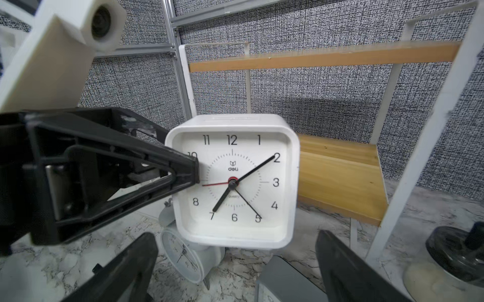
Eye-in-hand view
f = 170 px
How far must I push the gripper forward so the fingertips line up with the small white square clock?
0.03 m
